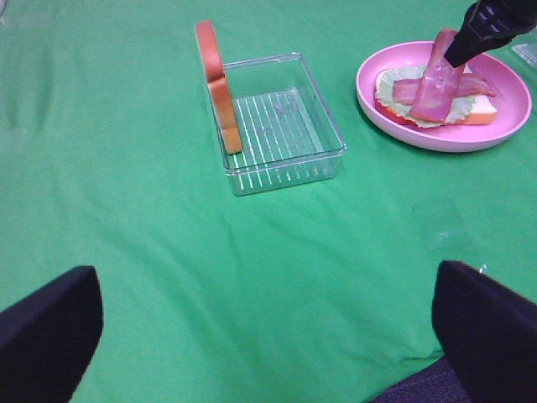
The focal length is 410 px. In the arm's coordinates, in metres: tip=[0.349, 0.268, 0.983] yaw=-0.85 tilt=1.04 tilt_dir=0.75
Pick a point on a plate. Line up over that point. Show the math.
Plate: pixel (445, 138)
Going straight down, the gripper lands: below the picture
Error right in the picture ≈ 0.194 m
Error up in the picture ≈ 0.282 m
Picture right, in the arm's axes = (cos(yaw), sin(yaw)) = (cos(-0.85), sin(-0.85)) = (0.660, -0.751)
Picture up, in the arm's axes = (-sin(yaw), cos(yaw)) = (0.751, 0.660)
Move = error right × picture right + error up × picture up = 0.194 × (0.660, -0.751) + 0.282 × (0.751, 0.660) = (0.340, 0.040) m
New position = tip + move = (0.349, 0.268) + (0.340, 0.040) = (0.689, 0.308) m
Length of the move = √(0.340² + 0.040²) = 0.342 m
Lined up before the move (within 0.02 m)? 0.342 ≥ 0.02, so no
